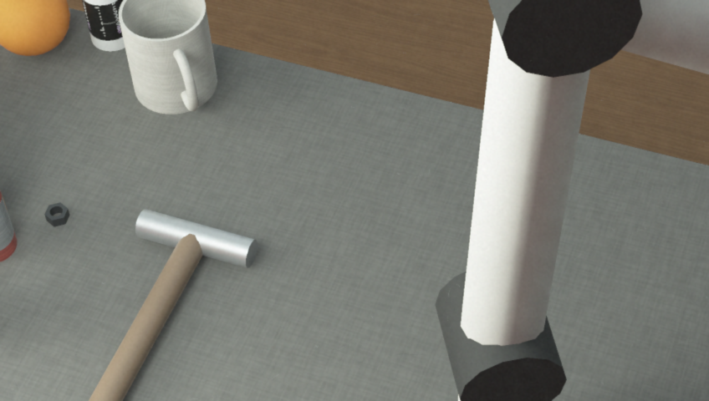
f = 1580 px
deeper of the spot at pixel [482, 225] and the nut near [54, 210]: The nut near [54, 210]
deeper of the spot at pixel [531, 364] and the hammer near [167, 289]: The hammer near [167, 289]
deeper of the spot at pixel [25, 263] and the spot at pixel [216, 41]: The spot at pixel [216, 41]
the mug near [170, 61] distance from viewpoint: 150 cm
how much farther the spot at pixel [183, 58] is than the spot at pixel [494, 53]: 57 cm
